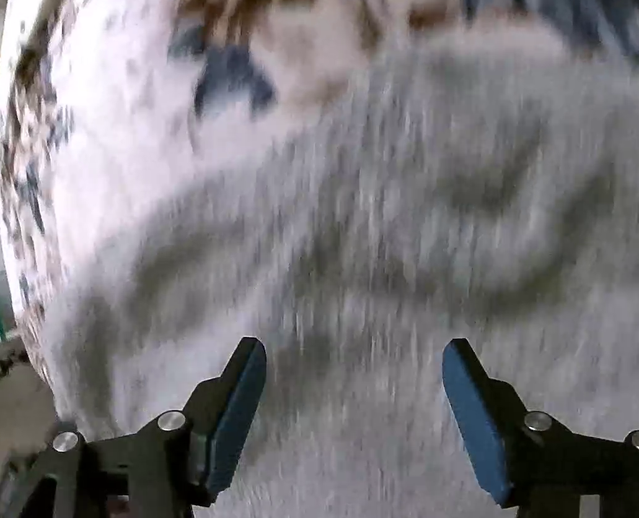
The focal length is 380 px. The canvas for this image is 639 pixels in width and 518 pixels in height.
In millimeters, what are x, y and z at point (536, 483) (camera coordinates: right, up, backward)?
(40, -44, -54)

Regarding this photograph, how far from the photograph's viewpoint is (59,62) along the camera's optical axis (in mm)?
451

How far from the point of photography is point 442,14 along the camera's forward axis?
0.179m

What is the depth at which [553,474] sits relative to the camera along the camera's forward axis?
0.180 feet

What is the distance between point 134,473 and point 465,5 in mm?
250

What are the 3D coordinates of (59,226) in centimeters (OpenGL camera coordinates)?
(-41.1, 4.9, -49.1)

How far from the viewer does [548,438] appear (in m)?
0.065

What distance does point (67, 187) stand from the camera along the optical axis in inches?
17.95

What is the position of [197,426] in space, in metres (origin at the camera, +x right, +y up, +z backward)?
(-0.029, -0.038, -0.078)

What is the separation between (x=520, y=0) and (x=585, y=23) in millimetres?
40

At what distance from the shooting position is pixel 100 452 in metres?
0.070

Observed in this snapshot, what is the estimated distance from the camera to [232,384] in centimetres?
9.4

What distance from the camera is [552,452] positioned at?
0.199 ft

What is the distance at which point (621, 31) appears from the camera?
12.6 centimetres
